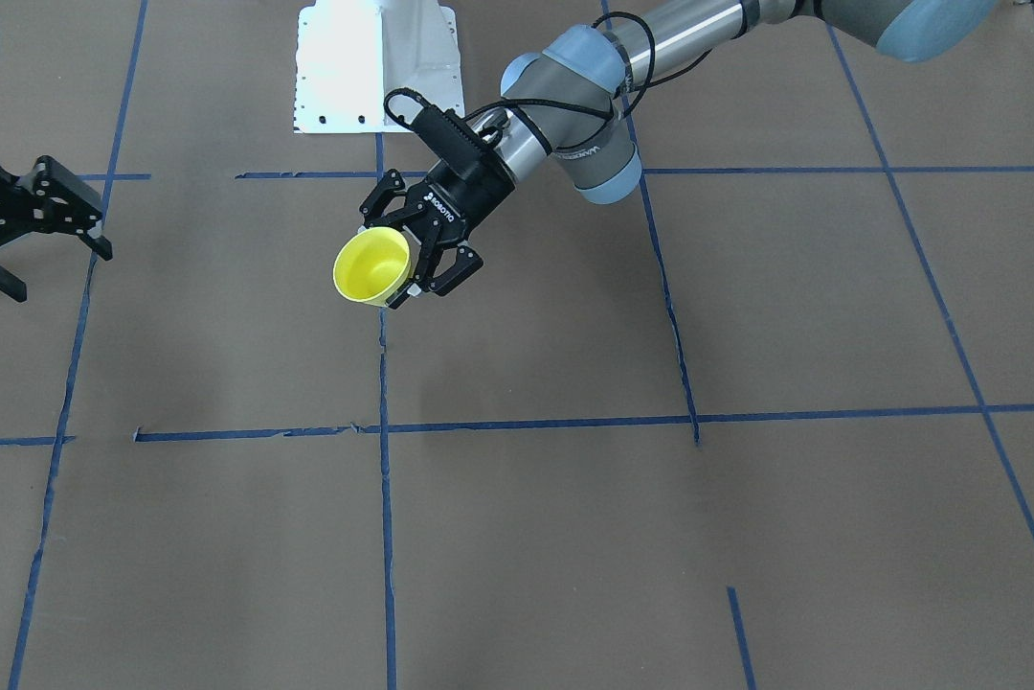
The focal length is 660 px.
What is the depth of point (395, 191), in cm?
70.2
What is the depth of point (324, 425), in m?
0.834
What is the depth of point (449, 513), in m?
0.795
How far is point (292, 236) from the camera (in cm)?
94.8
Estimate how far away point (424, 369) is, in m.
0.871
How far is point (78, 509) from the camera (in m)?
0.780
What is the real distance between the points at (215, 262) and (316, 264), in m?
0.140
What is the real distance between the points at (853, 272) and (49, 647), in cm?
115.0
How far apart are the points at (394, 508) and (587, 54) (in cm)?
53.3
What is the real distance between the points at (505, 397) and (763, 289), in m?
0.414
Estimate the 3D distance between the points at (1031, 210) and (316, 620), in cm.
121.2
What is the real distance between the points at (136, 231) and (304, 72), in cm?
37.0
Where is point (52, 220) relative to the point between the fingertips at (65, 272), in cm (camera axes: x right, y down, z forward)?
2.4, -3.6, -6.4
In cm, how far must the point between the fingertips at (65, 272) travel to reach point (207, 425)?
27.4
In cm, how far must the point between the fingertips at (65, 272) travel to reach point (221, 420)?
27.8
